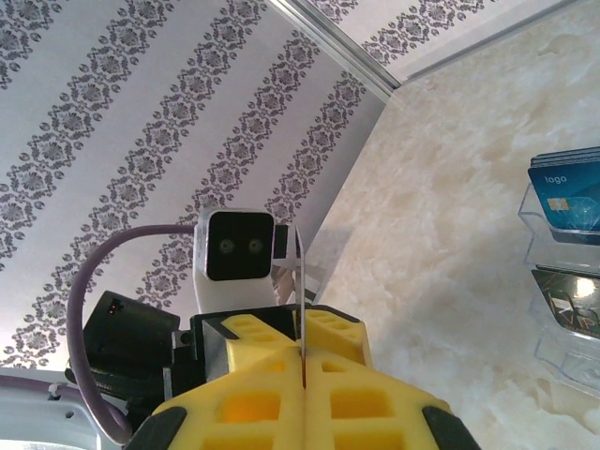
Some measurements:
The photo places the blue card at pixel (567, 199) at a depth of 21 centimeters.
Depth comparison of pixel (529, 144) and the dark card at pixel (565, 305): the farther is pixel (529, 144).
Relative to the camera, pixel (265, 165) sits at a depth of 75 centimeters.
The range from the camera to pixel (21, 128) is 59 centimeters.
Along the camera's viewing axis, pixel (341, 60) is 78 centimeters out.
